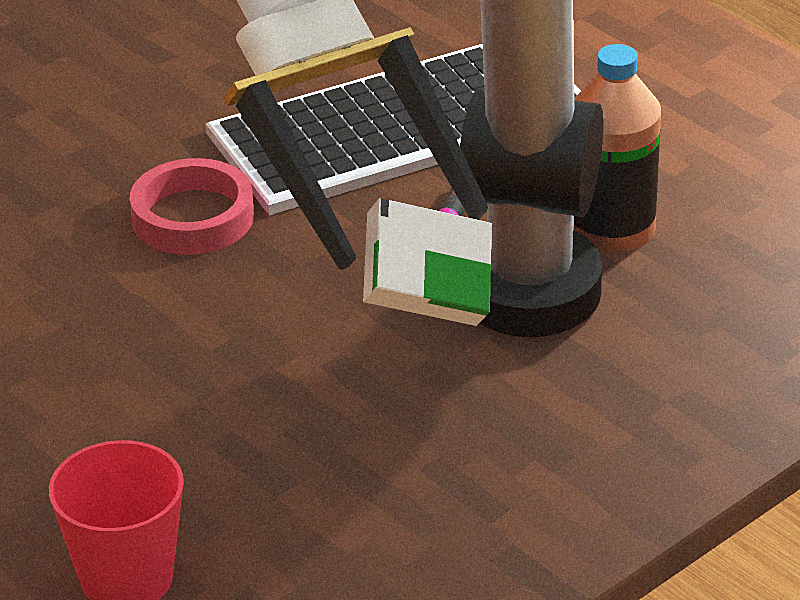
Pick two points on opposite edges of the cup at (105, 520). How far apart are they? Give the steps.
True size ≈ 7.9 cm
Edges: (58, 520), (178, 520)
Size in the image = 178 − 58 = 120 px
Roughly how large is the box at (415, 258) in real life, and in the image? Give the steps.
True size ≈ 7.8 cm
Edges: (366, 248), (490, 275)
Size in the image = √((490 − 366)² + (275 − 248)²) = 127 px
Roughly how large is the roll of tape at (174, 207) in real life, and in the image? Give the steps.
True size ≈ 9.6 cm
Edges: (131, 210), (252, 202)
Size in the image = √((252 − 131)² + (210 − 202)²) = 121 px
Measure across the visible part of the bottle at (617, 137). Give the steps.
True size ≈ 17.0 cm
Edges: (616, 252), (618, 44)
Size in the image = √((618 − 616)² + (252 − 44)²) = 208 px
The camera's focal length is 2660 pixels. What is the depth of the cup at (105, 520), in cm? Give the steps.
Distance from the camera = focal length × true size ÷ size in the image = 2660 × 7.9 ÷ 120 = 175.1 cm
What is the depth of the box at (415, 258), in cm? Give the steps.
Distance from the camera = focal length × true size ÷ size in the image = 2660 × 7.8 ÷ 127 = 163.4 cm
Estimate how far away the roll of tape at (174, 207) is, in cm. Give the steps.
Distance from the camera = focal length × true size ÷ size in the image = 2660 × 9.6 ÷ 121 = 211.0 cm
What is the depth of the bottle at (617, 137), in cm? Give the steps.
Distance from the camera = focal length × true size ÷ size in the image = 2660 × 17.0 ÷ 208 = 217.4 cm
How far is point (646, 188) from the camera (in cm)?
206.4
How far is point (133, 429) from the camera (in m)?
1.937
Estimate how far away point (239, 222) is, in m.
2.106
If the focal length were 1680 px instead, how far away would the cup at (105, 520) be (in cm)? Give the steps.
Distance from the camera = focal length × true size ÷ size in the image = 1680 × 7.9 ÷ 120 = 110.6 cm
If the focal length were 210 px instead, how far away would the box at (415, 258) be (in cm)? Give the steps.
Distance from the camera = focal length × true size ÷ size in the image = 210 × 7.8 ÷ 127 = 12.9 cm
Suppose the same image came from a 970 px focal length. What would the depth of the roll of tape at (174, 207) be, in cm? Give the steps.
Distance from the camera = focal length × true size ÷ size in the image = 970 × 9.6 ÷ 121 = 77.0 cm
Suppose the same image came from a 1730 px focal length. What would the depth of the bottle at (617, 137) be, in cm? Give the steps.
Distance from the camera = focal length × true size ÷ size in the image = 1730 × 17.0 ÷ 208 = 141.4 cm
